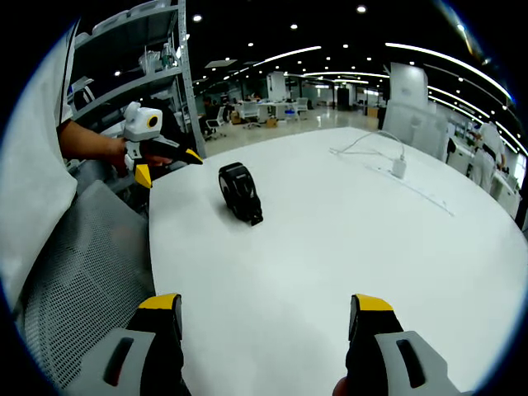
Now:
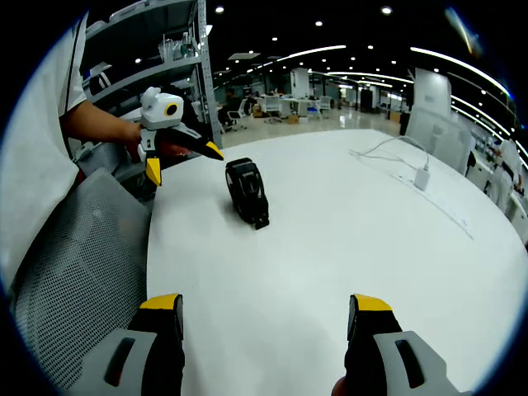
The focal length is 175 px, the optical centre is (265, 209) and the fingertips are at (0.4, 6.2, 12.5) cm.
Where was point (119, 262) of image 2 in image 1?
[121, 271]
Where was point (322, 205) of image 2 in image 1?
[309, 200]
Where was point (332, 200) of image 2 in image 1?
[317, 195]
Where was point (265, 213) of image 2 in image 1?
[258, 210]
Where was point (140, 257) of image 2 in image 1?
[142, 264]
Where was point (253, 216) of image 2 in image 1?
[248, 214]
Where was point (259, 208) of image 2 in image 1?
[252, 206]
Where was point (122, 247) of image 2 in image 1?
[123, 255]
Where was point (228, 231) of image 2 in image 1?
[223, 230]
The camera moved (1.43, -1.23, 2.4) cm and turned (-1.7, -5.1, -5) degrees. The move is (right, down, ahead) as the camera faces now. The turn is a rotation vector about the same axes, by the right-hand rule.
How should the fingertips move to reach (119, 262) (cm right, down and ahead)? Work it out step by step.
In image 1: (121, 271)
Lens distortion: too large to triangulate
Estimated depth: about 18.4 cm
Right of the camera: about -21.8 cm
Down from the camera: about 8.0 cm
From the fingertips = (right, down, depth) - fingertips = (-21.8, 8.0, 18.4) - (0.4, 6.2, 12.5) = (-22.2, 1.8, 5.9) cm
Would the fingertips close on that exact spot? no
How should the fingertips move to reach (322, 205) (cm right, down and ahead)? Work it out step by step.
In image 1: (309, 200)
Lens distortion: small
Without the rotation = (309, 200) rotated by (1.7, 5.1, 5) degrees = (327, 199)
Parallax in y = 199 - 205 = -6 px, too small to triangulate
Estimated depth: about 28.2 cm
Right of the camera: about 9.6 cm
Down from the camera: about -0.6 cm
From the fingertips = (right, down, depth) - fingertips = (9.6, -0.6, 28.2) - (0.4, 6.2, 12.5) = (9.2, -6.8, 15.7) cm
Would the fingertips close on that exact spot? no
